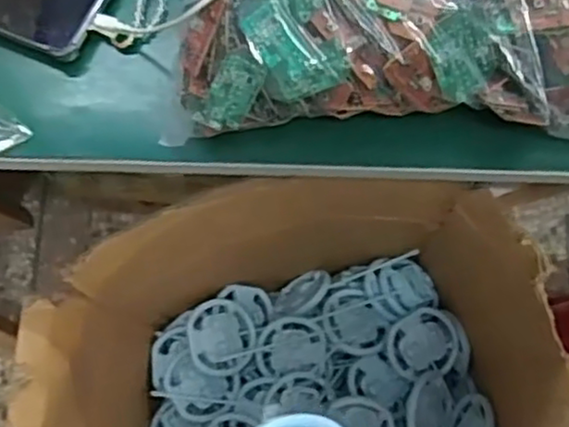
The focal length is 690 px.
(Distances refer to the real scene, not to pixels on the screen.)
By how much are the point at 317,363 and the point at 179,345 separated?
0.660 ft

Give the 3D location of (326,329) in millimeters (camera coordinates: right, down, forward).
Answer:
(63, 167, 1004)

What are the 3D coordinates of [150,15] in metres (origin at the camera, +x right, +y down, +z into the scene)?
(-0.104, -0.157, 0.555)

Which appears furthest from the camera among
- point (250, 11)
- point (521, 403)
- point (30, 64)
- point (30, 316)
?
point (521, 403)

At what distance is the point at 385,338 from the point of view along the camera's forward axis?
1001 mm

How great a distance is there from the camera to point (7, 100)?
1.770 feet

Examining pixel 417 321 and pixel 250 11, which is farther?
pixel 417 321

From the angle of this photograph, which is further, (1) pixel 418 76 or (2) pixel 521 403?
(2) pixel 521 403

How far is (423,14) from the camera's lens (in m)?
0.44

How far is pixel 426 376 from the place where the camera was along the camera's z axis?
966mm

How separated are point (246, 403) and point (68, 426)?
0.34m

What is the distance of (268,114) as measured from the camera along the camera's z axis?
49.1 centimetres

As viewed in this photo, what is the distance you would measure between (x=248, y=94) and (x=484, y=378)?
0.64 meters

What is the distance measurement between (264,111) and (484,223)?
31.5 cm

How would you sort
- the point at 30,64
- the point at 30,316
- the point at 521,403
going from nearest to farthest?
1. the point at 30,64
2. the point at 30,316
3. the point at 521,403

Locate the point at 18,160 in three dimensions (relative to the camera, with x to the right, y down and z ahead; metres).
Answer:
(-0.195, -0.039, 0.534)

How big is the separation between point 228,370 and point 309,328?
0.428ft

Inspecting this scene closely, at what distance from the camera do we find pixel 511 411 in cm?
83.8

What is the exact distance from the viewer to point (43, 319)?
0.67 m

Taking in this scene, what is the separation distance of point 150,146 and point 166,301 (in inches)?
22.84

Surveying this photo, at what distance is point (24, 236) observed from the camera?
1326 millimetres

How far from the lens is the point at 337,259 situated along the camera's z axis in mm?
1126
